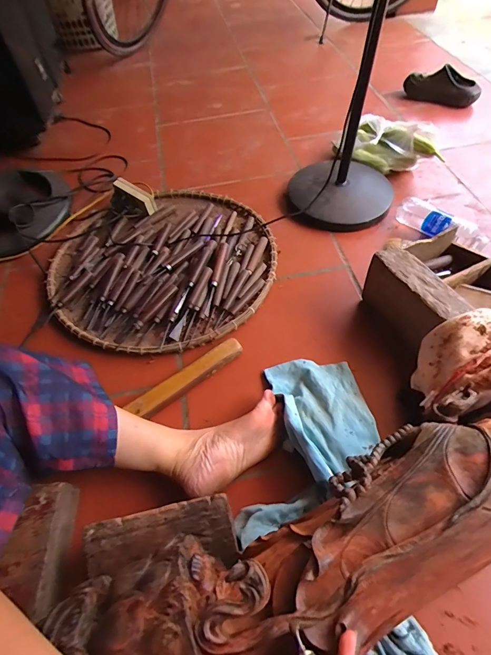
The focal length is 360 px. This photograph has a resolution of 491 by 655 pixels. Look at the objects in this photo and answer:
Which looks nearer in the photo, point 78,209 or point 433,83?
point 78,209

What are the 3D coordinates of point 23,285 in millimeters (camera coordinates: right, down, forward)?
(-532, -100, 868)

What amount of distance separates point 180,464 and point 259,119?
1.166 m

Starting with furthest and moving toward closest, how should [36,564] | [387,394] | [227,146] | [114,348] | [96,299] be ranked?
[227,146], [96,299], [114,348], [387,394], [36,564]

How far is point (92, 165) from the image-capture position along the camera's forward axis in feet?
3.941

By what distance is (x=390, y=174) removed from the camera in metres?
1.044

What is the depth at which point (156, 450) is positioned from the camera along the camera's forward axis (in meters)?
0.548

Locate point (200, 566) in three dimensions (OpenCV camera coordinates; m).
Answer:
(-0.046, 0.243, 0.369)

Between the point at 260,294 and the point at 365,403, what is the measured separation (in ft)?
1.023

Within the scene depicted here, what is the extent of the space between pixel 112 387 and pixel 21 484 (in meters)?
0.232

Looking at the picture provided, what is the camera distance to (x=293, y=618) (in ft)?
0.979

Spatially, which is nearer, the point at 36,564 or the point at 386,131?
the point at 36,564

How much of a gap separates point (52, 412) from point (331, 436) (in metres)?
0.415

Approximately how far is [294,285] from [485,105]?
3.440 feet

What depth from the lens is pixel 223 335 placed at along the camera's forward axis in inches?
28.91

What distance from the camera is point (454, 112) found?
1229 mm

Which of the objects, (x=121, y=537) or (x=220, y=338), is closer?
(x=121, y=537)

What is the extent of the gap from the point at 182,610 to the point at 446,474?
0.896 ft

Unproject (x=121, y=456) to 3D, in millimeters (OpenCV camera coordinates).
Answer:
(-184, 191, 538)

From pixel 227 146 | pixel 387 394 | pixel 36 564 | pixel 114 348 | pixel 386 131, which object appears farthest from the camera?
pixel 227 146

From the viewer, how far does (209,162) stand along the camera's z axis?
1.114m

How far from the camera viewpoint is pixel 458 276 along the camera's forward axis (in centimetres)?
69.4

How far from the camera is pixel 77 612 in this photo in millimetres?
341
